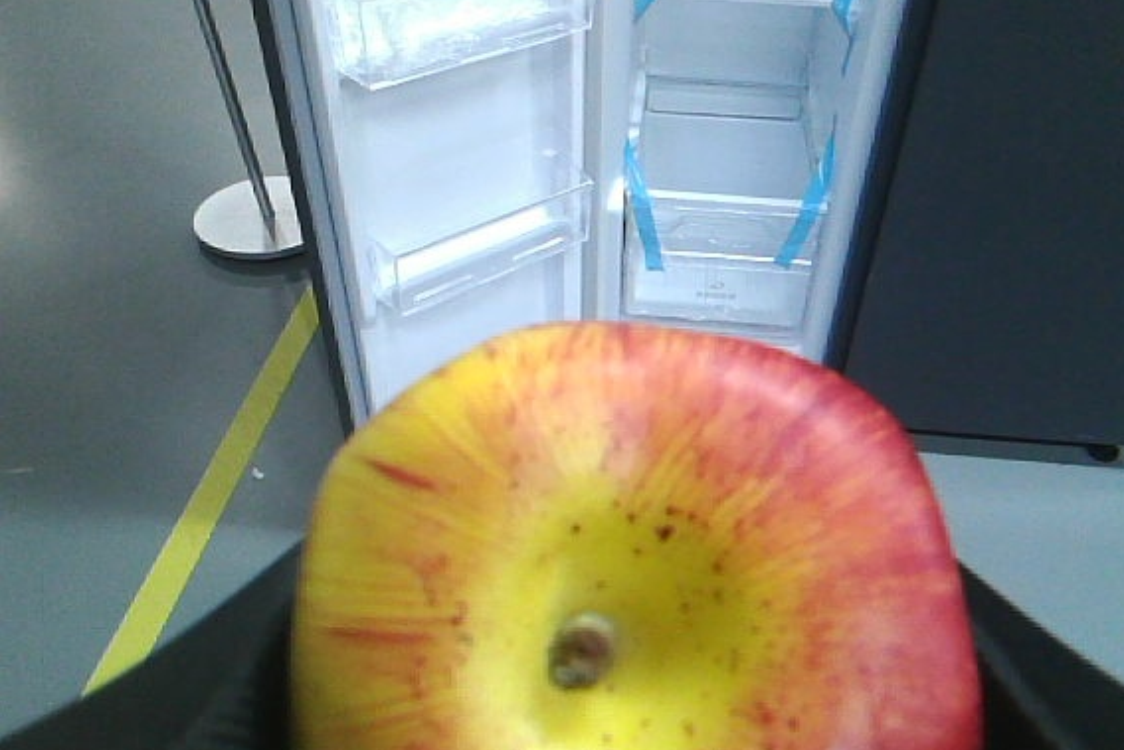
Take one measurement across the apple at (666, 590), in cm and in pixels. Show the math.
Real size: about 6.0 cm
Opposite edges: (297, 590), (960, 590)
Size in pixels = 960 - 297 = 663 px
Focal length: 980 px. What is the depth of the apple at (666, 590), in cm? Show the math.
Depth = focal length * real size / size in pixels = 980 * 6.0 / 663 = 8.9 cm
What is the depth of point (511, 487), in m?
0.088
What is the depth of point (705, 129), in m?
1.706
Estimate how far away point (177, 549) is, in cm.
136.7
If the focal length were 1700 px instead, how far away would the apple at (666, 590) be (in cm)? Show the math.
Depth = focal length * real size / size in pixels = 1700 * 6.0 / 663 = 15.4 cm
